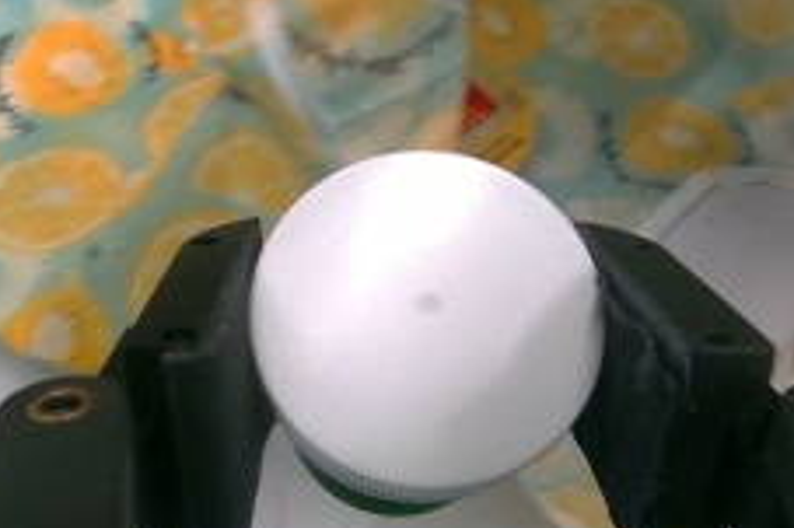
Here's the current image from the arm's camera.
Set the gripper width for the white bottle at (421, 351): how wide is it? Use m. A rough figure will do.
around 0.04 meters

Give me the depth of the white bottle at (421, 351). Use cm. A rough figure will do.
around 8 centimeters

